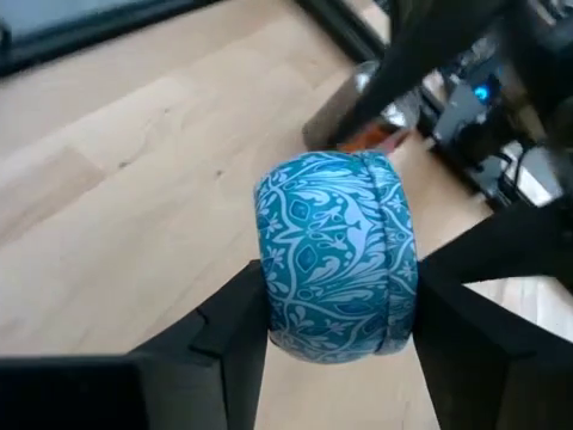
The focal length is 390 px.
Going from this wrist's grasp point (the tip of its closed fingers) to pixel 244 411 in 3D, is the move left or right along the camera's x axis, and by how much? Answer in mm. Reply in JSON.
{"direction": "left", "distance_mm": 25}

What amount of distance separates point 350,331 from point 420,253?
0.356 metres

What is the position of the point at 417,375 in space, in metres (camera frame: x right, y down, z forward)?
(0.119, 0.146, 0.346)

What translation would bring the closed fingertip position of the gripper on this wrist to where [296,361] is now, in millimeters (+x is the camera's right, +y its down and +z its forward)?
(-8, 93, 186)

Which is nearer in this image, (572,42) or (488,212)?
(572,42)

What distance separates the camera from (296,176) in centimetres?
10.1

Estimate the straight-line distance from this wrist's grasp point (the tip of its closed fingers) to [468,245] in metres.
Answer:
0.103

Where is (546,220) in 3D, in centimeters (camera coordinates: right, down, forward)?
(11.6, 0.2, 16.7)

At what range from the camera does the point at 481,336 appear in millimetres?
66

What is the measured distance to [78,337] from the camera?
0.232 meters

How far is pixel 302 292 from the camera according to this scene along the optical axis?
9.1 centimetres

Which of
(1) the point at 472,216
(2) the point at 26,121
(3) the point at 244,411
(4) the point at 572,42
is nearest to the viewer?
(3) the point at 244,411

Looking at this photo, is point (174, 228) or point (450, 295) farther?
point (174, 228)

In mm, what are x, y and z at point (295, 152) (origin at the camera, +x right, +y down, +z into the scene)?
(10, -63, 391)

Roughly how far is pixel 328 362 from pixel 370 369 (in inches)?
9.77

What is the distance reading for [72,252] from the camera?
0.250 m

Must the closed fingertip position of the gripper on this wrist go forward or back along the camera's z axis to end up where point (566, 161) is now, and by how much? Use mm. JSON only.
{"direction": "forward", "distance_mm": 42}

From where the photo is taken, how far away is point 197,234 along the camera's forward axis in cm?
29.9

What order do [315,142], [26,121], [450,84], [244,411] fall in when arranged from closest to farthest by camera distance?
[244,411] < [26,121] < [315,142] < [450,84]

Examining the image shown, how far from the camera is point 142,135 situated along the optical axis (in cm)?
31.3

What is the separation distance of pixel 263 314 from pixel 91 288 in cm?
19.7

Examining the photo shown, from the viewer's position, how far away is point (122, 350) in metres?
0.241

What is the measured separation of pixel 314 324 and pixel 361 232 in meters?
0.025

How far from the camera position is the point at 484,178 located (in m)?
0.525

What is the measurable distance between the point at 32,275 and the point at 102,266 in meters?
0.037

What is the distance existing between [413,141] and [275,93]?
0.211 meters

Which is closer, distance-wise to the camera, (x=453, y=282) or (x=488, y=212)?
(x=453, y=282)
